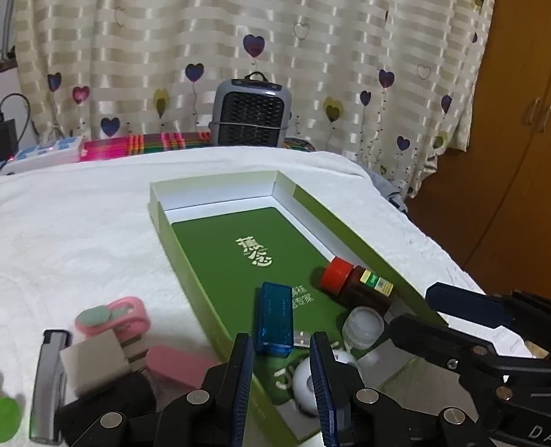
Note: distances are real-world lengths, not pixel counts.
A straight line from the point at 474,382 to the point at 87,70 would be 79.6 centimeters long.
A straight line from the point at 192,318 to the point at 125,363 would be 6.2 centimeters long.
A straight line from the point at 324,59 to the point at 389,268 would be 69.0 centimeters long.
